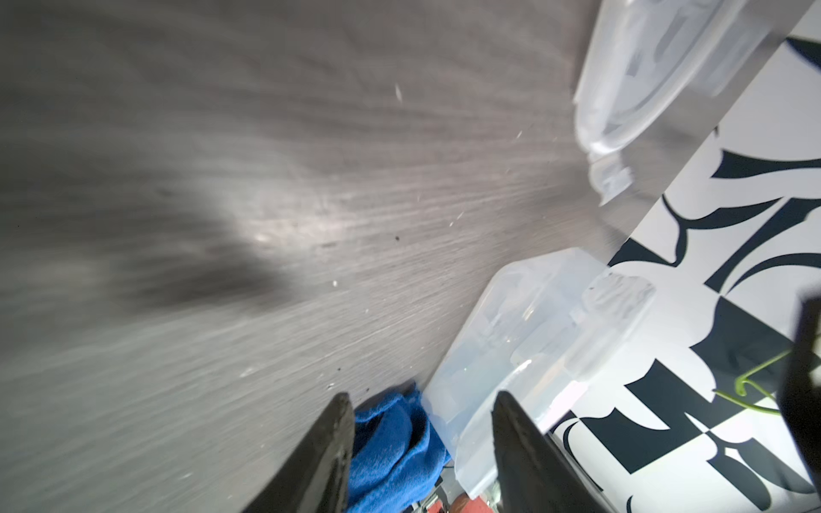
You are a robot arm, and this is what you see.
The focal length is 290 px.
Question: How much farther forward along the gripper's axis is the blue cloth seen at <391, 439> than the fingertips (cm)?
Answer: The blue cloth seen at <391, 439> is 5.4 cm ahead.

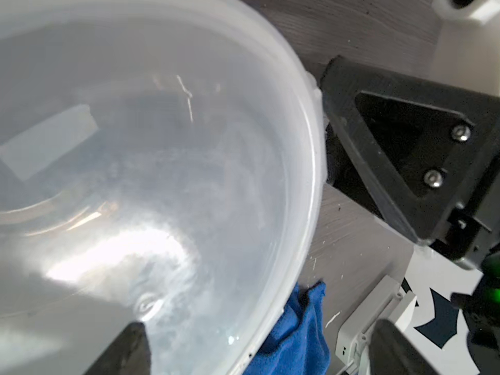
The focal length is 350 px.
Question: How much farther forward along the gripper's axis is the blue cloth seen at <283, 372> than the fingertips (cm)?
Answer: The blue cloth seen at <283, 372> is 13.0 cm ahead.

